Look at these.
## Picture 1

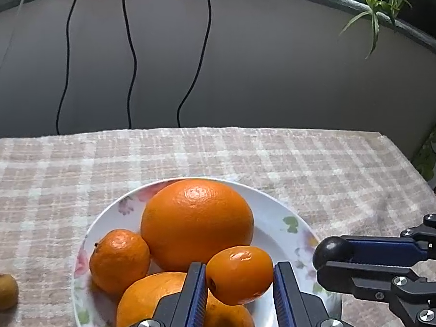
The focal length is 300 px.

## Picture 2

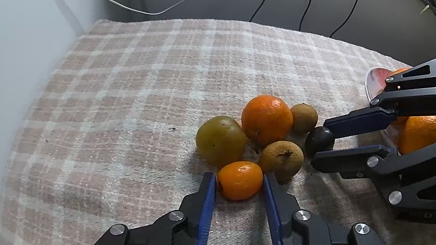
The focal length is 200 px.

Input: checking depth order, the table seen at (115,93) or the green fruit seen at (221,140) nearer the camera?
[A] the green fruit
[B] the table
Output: [A]
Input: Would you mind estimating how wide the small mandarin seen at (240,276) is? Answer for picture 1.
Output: 26 millimeters
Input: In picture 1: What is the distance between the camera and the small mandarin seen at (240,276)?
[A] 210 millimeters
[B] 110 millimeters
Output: [B]
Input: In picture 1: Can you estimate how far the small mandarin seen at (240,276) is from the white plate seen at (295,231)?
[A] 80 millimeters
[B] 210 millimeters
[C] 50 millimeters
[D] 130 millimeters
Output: [D]
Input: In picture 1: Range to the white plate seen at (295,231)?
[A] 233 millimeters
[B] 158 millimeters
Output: [A]
